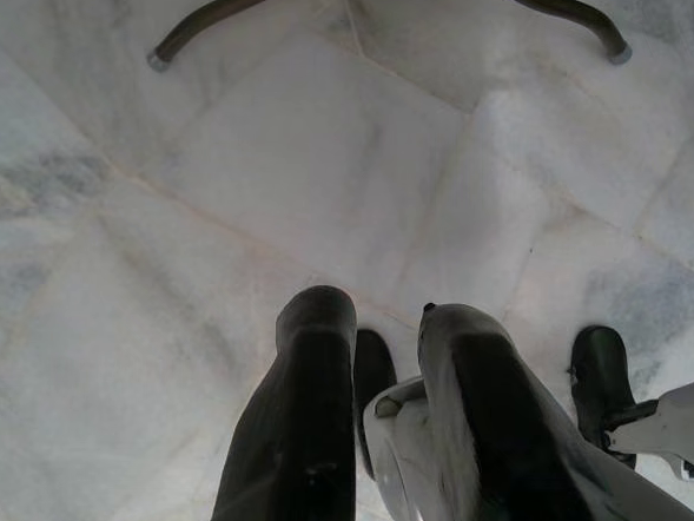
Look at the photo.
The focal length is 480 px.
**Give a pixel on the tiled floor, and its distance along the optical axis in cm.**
x=141, y=219, 62 cm

